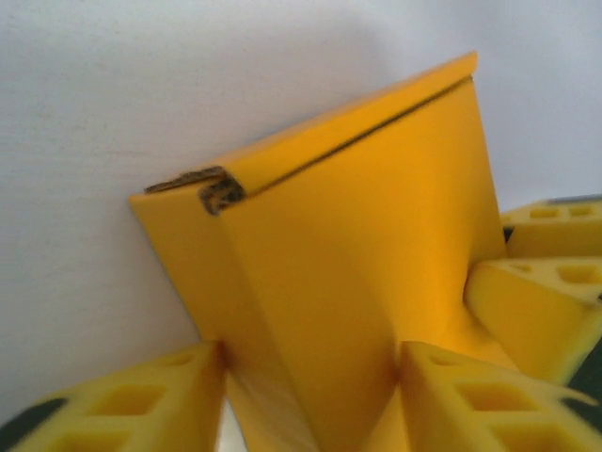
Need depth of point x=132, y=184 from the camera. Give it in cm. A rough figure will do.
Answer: 9 centimetres
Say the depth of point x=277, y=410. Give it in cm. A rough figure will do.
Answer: 8 centimetres
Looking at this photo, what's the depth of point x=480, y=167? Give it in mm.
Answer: 119 millimetres
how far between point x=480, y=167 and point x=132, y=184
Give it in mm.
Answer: 104 millimetres
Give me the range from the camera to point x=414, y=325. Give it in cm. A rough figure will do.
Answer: 9 centimetres
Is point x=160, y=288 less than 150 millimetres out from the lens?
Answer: yes
